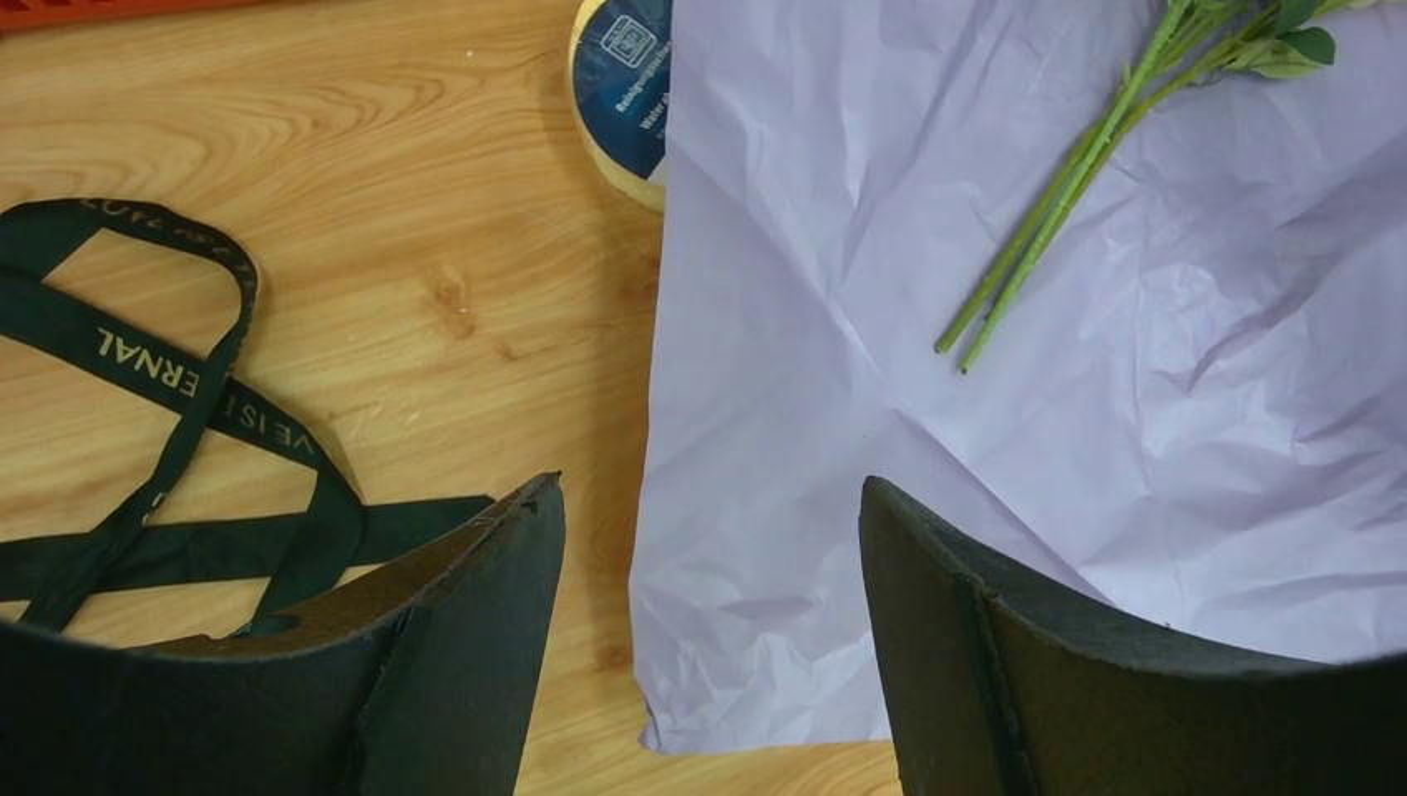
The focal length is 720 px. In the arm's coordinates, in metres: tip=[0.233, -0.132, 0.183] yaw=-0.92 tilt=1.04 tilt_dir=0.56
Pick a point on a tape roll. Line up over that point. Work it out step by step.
Tape roll: at (623, 48)
Going straight down, the gripper lands at: (659, 496)
Gap right in the image ≈ -0.019 m
Gap up in the image ≈ 0.185 m
Image right, in the arm's axes = (cos(yaw), sin(yaw)) = (cos(-0.92), sin(-0.92)) = (0.606, -0.796)
Image up, in the arm's axes = (-sin(yaw), cos(yaw)) = (0.796, 0.606)
Move = gap right * image right + gap up * image up = -0.019 * (0.606, -0.796) + 0.185 * (0.796, 0.606) = (0.136, 0.127) m
New position = tip + move = (0.233, -0.132) + (0.136, 0.127) = (0.369, -0.005) m
Distance to move = sqrt(0.136^2 + 0.127^2) = 0.186 m
Lined up before moving (within 0.02 m)? 0.186 >= 0.02, so no
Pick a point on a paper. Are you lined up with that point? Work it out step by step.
Paper: at (1160, 448)
Going straight down, the gripper lands at: (659, 496)
Gap right in the image ≈ 0.261 m
Gap up in the image ≈ 0.027 m
Image right, in the arm's axes = (cos(yaw), sin(yaw)) = (cos(-0.92), sin(-0.92)) = (0.606, -0.796)
Image up, in the arm's axes = (-sin(yaw), cos(yaw)) = (0.796, 0.606)
Move = gap right * image right + gap up * image up = 0.261 * (0.606, -0.796) + 0.027 * (0.796, 0.606) = (0.180, -0.191) m
New position = tip + move = (0.233, -0.132) + (0.180, -0.191) = (0.413, -0.323) m
Distance to move = sqrt(0.180^2 + (-0.191)^2) = 0.262 m
Lined up (within 0.02 m)? 0.262 >= 0.02, so no
